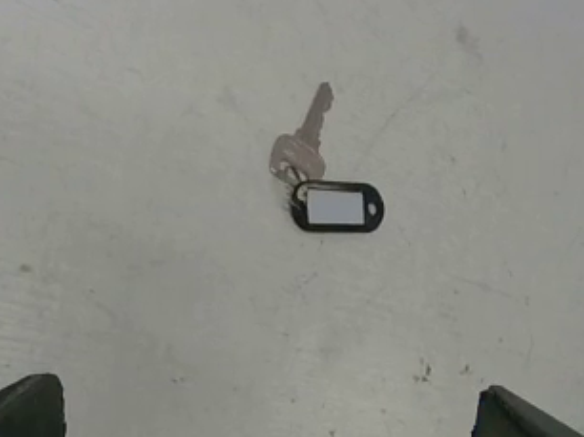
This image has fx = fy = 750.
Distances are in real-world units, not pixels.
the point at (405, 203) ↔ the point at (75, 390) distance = 172 millimeters.
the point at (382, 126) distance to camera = 350 millimeters.
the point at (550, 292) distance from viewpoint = 388 millimeters.
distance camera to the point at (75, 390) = 249 millimeters.
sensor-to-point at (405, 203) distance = 347 millimeters.
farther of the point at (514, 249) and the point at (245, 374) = The point at (514, 249).
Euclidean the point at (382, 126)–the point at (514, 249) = 96 millimeters.
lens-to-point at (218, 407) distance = 275 millimeters.
